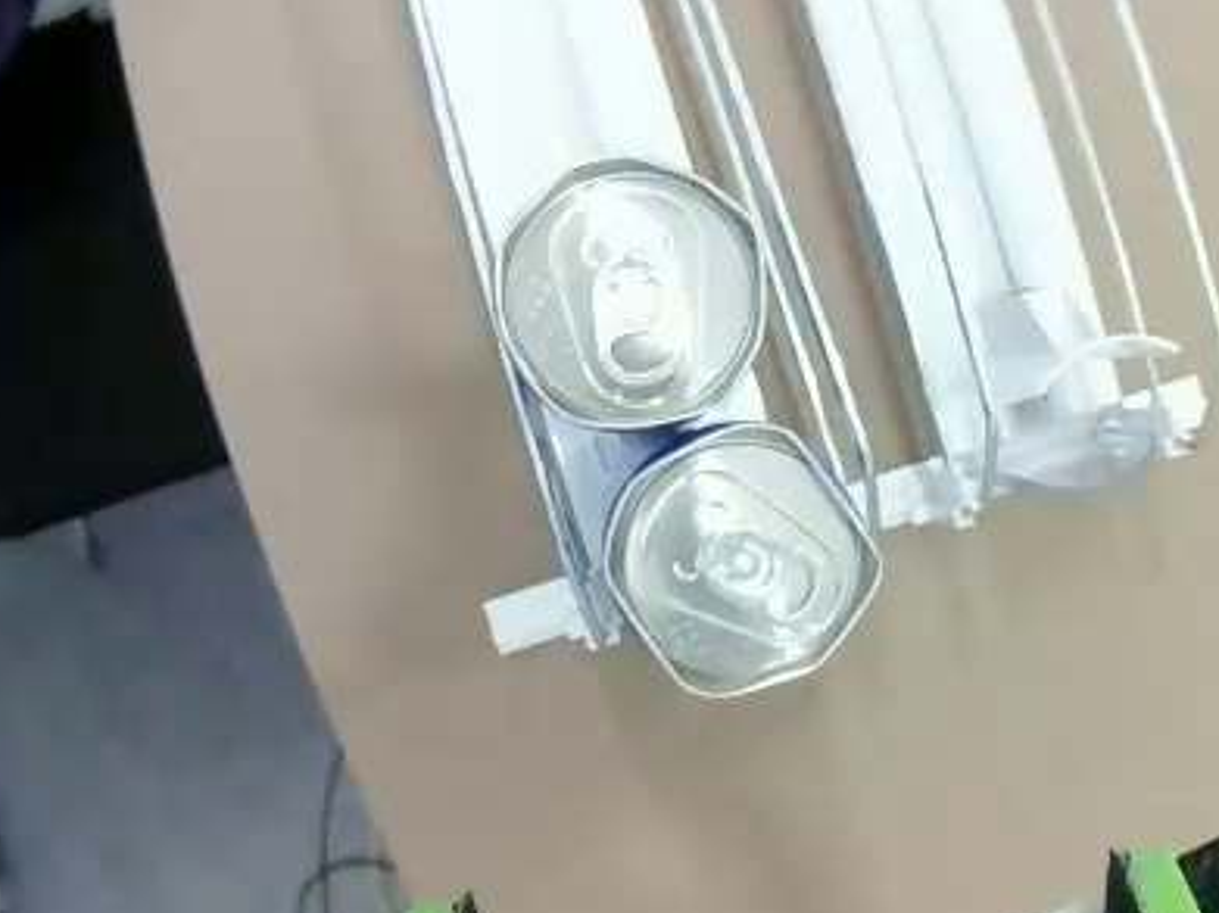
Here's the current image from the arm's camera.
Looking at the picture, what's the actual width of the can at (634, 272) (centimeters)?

4.9cm

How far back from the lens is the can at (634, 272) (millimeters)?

201mm

